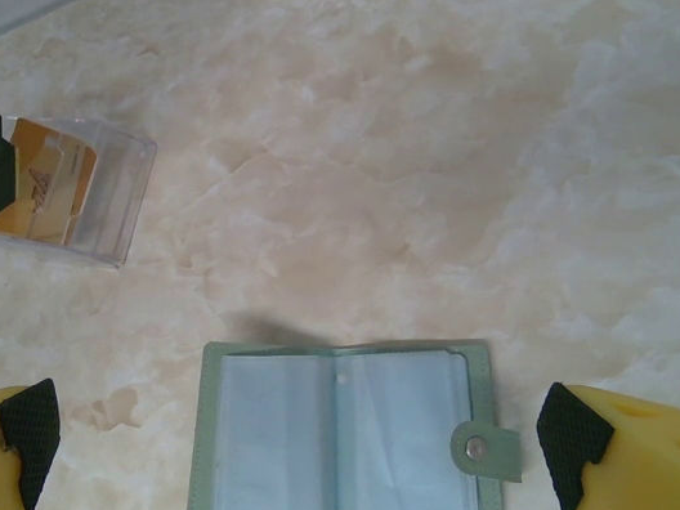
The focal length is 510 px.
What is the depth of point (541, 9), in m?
0.31
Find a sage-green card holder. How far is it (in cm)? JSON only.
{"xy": [379, 433], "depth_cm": 25.9}
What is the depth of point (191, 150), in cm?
39.9
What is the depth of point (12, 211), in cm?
35.2
